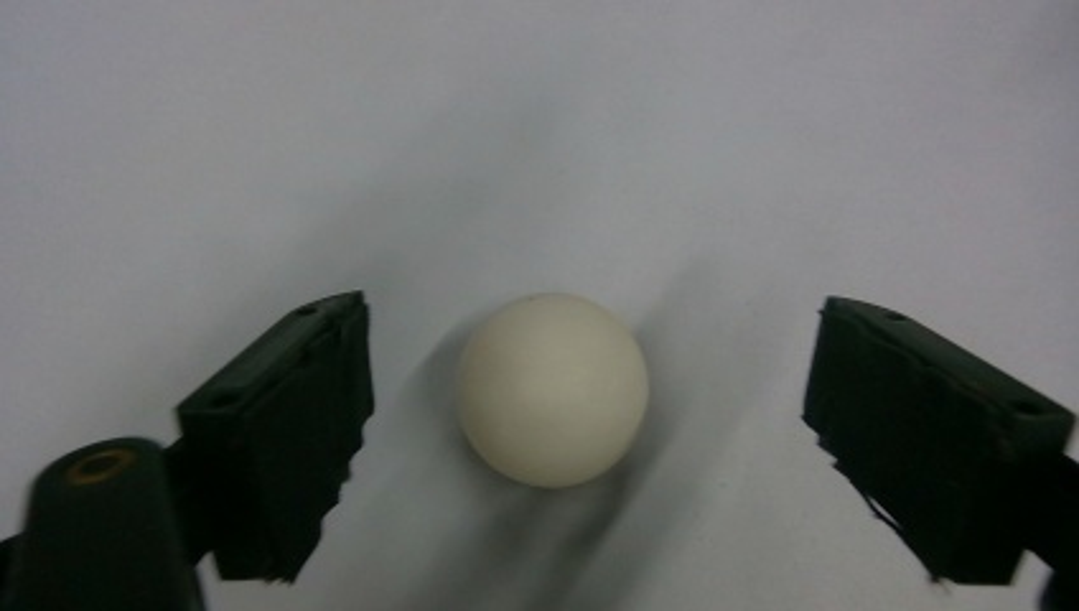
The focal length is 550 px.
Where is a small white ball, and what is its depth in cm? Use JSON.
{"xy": [553, 388], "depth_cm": 10.0}
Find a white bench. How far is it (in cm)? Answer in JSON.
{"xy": [535, 141], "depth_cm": 15.5}
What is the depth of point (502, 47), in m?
0.163
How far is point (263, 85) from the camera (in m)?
0.154
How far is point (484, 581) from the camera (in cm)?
12.3
